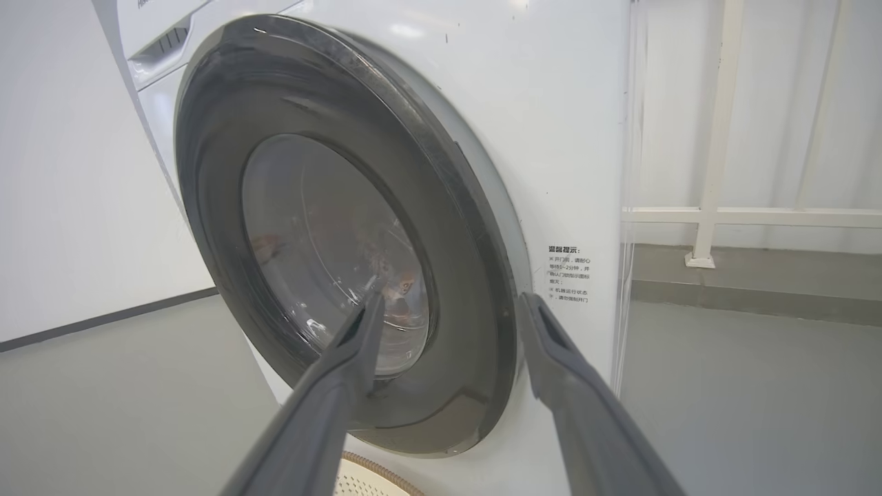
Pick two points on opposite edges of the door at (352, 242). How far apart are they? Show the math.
Physical size ~ 40.0 cm
Edges: (221, 27), (475, 443)
Apparent size = sqrt((475 - 221)**2 + (443 - 27)**2) = 487 px
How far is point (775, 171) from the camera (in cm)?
81.1
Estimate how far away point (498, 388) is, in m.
0.258
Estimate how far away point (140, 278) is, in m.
1.460
